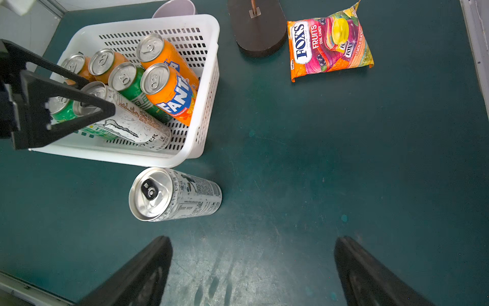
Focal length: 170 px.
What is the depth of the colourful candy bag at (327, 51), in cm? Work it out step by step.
Physical size ≈ 10.7 cm
Endpoints: (320, 18), (332, 71)
Size in pixels = sqrt((332 - 320)^2 + (71 - 18)^2) = 54 px
Distance from the camera = focal length * physical size / size in pixels = 170 * 10.7 / 54 = 33.7 cm
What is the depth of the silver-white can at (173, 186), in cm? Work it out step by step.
Physical size ≈ 5.8 cm
Endpoints: (172, 169), (177, 218)
Size in pixels = sqrt((177 - 172)^2 + (218 - 169)^2) = 49 px
Distance from the camera = focal length * physical size / size in pixels = 170 * 5.8 / 49 = 20.1 cm
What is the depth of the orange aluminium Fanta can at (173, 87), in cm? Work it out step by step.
Physical size ≈ 6.1 cm
Endpoints: (160, 108), (181, 76)
Size in pixels = sqrt((181 - 160)^2 + (108 - 76)^2) = 38 px
Distance from the camera = focal length * physical size / size in pixels = 170 * 6.1 / 38 = 27.3 cm
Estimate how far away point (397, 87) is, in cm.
32.1
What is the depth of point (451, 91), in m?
0.301
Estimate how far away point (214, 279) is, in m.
0.288
